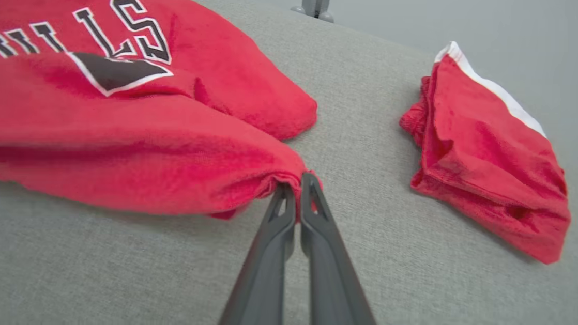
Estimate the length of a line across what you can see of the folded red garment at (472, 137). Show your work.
Real span ≈ 14.9 cm
Opposite edges: (413, 103), (567, 192)
Apparent span = √((567 − 413)² + (192 − 103)²) = 178 px
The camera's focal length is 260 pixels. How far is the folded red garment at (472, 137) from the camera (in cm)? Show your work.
Depth = focal length × real span ÷ apparent span = 260 × 14.9 ÷ 178 = 21.8 cm
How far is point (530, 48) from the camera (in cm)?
55.1
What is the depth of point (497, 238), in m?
0.198
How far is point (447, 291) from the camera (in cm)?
17.0
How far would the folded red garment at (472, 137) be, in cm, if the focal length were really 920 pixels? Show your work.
Depth = focal length × real span ÷ apparent span = 920 × 14.9 ÷ 178 = 77.0 cm
